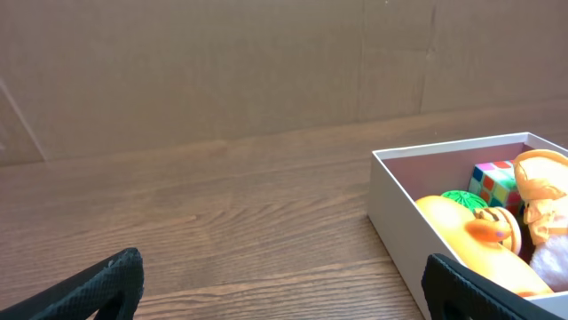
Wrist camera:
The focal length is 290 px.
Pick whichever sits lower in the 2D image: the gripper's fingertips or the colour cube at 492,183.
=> the gripper's fingertips
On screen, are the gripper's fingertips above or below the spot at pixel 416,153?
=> below
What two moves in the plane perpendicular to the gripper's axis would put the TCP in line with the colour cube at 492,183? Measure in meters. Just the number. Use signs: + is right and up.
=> [0.233, -0.092]
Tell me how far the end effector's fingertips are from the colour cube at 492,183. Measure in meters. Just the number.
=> 0.325
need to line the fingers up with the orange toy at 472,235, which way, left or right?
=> right
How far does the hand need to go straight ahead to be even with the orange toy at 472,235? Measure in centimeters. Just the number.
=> 11.7
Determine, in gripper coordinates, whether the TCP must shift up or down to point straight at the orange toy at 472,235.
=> down
